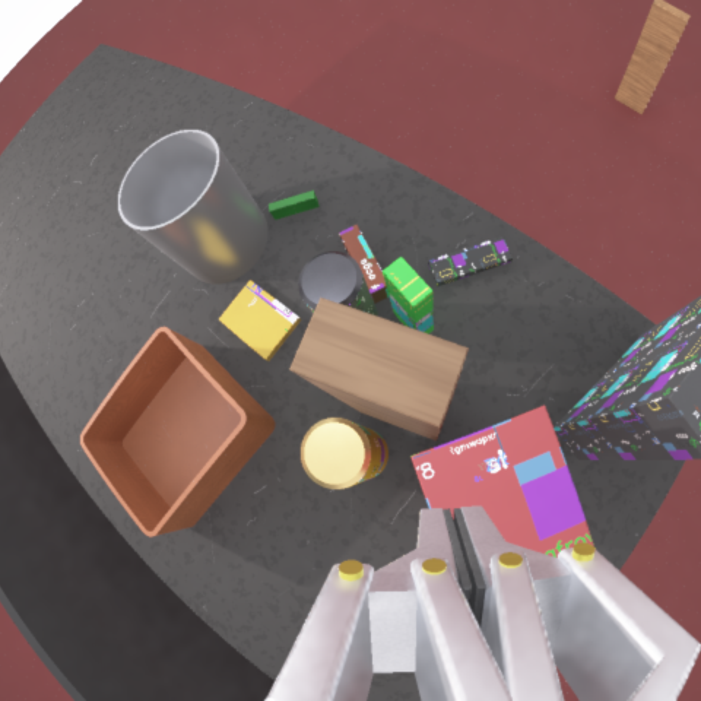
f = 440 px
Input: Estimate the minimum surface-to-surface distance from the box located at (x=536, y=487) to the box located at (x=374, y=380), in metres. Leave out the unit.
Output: 0.009
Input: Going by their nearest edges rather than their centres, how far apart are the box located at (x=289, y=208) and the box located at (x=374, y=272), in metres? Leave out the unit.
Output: 0.065
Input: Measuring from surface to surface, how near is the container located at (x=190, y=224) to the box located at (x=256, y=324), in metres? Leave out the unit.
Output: 0.018
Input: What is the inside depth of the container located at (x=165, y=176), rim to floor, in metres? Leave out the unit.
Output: 0.141
